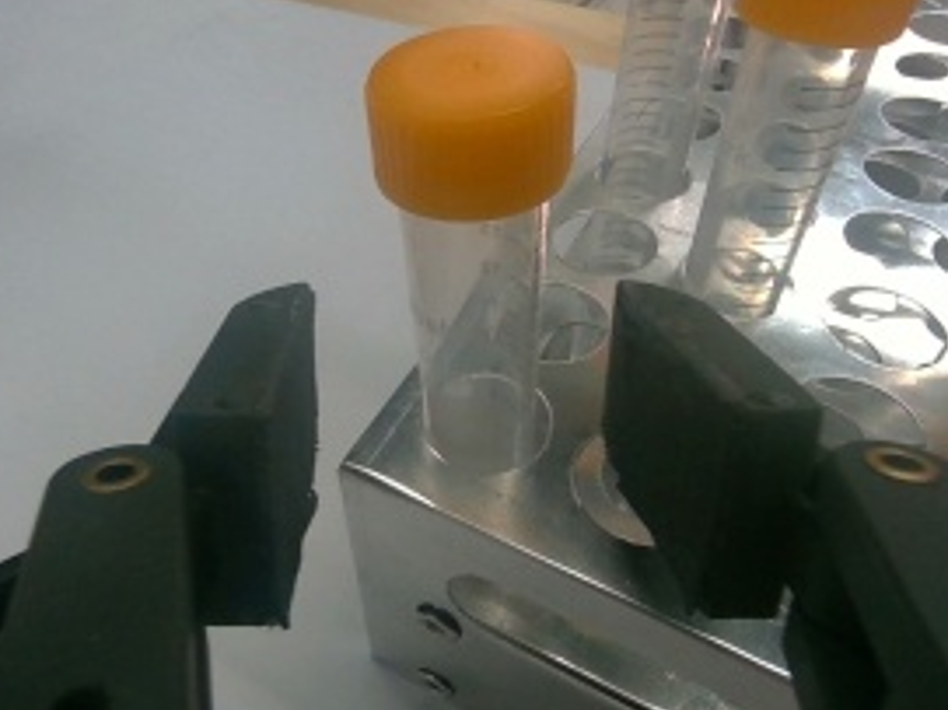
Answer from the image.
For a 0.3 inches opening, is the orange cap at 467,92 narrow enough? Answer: No.
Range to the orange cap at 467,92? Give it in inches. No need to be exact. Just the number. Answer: 3
